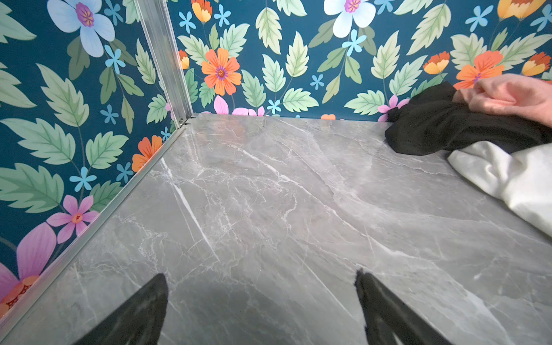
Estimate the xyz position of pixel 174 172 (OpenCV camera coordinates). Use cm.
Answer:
(-13.8, -0.3, 29.1)

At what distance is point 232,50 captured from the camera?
15.42 inches

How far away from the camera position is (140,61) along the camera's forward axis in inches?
14.20

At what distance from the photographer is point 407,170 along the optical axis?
0.929 feet

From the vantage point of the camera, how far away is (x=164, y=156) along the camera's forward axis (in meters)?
0.320

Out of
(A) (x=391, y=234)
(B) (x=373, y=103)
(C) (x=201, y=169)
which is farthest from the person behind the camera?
(B) (x=373, y=103)

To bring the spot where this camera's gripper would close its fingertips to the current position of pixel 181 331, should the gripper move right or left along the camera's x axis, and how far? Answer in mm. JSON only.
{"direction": "left", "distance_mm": 67}

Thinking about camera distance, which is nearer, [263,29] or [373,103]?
[263,29]

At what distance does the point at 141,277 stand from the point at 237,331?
10.3cm

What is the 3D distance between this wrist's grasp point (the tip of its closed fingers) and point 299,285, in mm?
97

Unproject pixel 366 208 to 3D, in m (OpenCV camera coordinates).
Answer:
(0.124, 0.039, 0.235)

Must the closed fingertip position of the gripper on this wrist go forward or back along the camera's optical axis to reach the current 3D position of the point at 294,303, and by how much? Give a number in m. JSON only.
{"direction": "forward", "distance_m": 0.071}

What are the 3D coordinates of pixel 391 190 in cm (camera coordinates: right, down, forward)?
(16.8, 2.0, 25.5)

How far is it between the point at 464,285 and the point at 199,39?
0.516 metres

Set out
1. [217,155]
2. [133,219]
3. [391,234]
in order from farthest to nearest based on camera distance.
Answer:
[217,155]
[133,219]
[391,234]

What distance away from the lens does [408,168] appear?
11.25 inches

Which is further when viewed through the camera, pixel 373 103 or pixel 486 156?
pixel 373 103

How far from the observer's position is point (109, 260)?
0.195 m

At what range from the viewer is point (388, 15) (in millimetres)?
328

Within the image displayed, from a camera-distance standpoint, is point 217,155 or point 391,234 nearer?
point 391,234

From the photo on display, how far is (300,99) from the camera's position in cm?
43.0

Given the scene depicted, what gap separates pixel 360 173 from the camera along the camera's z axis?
281 mm

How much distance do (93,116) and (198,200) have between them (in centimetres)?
20.5

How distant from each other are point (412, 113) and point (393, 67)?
0.381 ft

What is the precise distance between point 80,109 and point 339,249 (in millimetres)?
376

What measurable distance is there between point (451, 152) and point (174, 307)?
0.431 metres

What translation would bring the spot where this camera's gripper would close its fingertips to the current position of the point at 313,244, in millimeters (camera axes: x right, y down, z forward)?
(51, 18, 109)
